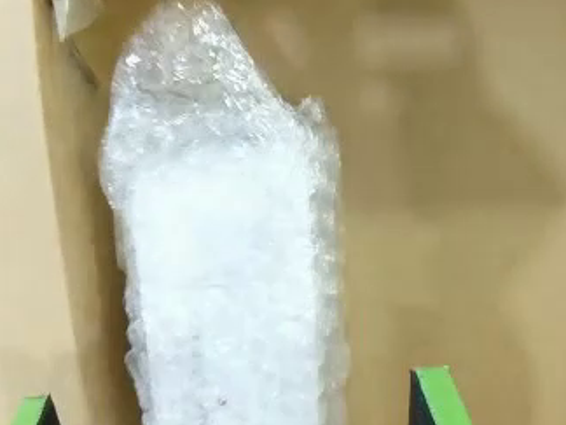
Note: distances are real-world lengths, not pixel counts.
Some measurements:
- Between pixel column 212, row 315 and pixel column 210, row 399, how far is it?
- 24mm
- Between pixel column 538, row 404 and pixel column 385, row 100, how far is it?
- 133mm
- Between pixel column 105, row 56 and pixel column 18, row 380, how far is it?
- 99mm
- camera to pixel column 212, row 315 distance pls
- 162mm
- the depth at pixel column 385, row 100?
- 218mm
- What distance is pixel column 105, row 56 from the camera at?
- 177mm
